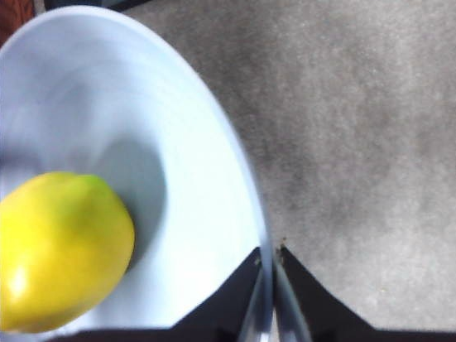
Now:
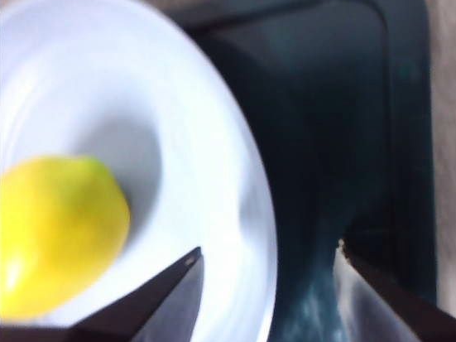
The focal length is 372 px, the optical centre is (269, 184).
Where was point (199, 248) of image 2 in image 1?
on the gripper
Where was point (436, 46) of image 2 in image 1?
out of view
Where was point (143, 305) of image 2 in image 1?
on the gripper
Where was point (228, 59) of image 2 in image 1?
out of view
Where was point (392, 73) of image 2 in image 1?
out of view
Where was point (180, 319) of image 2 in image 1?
on the gripper
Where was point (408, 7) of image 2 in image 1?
out of view
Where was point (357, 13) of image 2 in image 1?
out of view
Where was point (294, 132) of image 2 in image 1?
out of view
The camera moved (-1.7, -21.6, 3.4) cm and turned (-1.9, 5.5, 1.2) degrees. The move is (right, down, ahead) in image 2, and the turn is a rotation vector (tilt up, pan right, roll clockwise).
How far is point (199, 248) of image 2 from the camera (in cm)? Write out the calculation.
Same point in image 1: it moves with the camera, so can't triangulate
Depth by eye: about 12.7 cm
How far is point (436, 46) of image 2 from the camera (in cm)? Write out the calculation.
Same point in image 1: out of view, so can't triangulate
Depth by eye: about 11.7 cm
